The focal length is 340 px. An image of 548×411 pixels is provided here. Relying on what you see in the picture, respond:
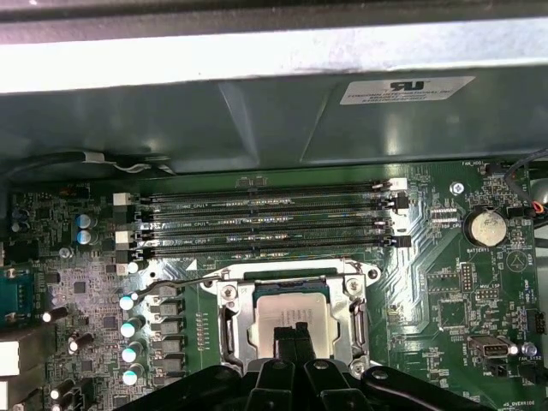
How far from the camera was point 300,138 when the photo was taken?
133mm

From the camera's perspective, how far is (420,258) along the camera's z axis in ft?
0.639

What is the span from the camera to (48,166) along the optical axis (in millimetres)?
156

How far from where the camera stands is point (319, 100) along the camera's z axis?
3.63 inches

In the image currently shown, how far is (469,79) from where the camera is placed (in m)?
0.082

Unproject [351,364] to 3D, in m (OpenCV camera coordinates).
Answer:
(0.044, 0.085, 0.186)

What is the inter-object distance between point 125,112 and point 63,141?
0.045m

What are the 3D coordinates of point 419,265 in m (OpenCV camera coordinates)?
(0.085, 0.033, 0.195)

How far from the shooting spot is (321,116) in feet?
0.350

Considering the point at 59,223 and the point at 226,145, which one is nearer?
the point at 226,145

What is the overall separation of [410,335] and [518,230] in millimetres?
87

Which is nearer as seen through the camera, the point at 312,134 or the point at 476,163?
the point at 312,134

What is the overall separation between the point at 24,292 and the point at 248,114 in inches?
6.93

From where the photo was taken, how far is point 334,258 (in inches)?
7.60

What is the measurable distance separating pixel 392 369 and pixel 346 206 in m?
0.099

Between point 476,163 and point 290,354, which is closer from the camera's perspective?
point 290,354

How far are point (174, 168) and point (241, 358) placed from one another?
0.364ft

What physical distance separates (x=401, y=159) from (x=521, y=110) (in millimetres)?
76

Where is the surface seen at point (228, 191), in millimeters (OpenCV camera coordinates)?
(-25, -10, 194)

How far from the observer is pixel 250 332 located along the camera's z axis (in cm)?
18.7

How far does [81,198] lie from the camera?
196 mm
